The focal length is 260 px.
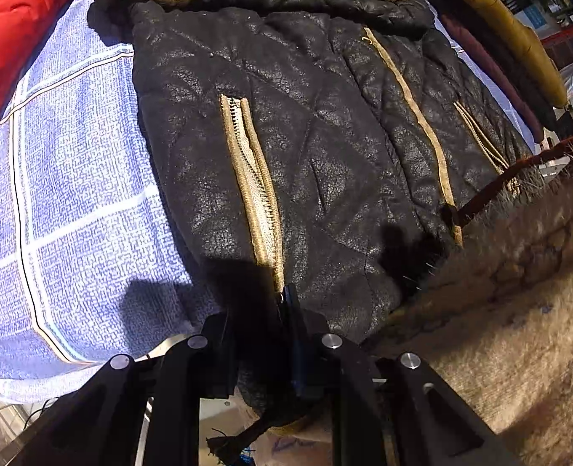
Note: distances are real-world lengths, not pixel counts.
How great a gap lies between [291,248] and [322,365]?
0.259 ft

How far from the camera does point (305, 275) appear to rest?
150mm

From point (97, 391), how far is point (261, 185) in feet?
0.401

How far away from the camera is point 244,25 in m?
0.177

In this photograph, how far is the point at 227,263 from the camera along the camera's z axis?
126 millimetres

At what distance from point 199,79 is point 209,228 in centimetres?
10.3

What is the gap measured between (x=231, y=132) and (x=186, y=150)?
1.11 inches

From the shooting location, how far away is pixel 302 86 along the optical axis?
17.8 cm

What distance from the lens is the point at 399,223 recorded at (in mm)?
192

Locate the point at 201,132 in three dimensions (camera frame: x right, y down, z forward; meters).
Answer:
(-0.049, -0.058, 0.137)

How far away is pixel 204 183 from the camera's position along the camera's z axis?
0.130 meters

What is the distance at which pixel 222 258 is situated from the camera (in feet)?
0.413

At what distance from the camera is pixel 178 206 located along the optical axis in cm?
12.7

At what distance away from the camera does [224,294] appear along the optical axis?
0.123 meters

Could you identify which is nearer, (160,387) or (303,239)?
(160,387)

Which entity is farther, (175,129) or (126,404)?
(175,129)

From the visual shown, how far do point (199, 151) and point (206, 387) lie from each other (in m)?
0.116

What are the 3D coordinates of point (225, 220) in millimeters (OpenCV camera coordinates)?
(-31, -6, 130)

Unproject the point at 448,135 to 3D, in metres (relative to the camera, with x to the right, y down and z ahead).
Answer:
(0.177, -0.102, 0.226)

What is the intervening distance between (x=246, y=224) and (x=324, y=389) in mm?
89
